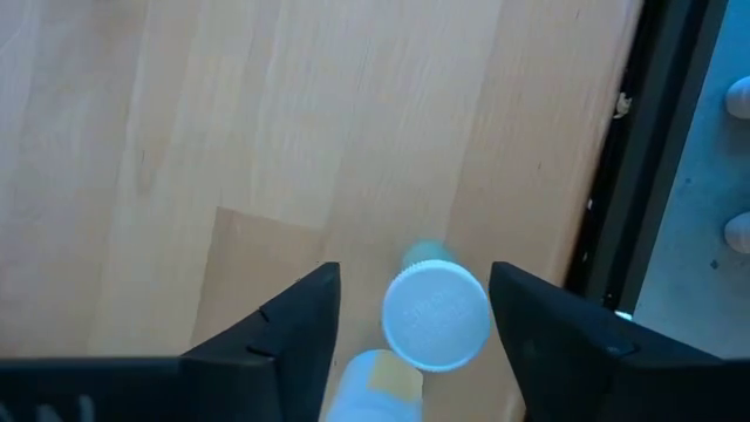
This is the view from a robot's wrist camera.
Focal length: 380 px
[request] At what distance from the camera does the white cap at (436, 306) appear (centimetres)?
[reply] Approximately 9.0cm
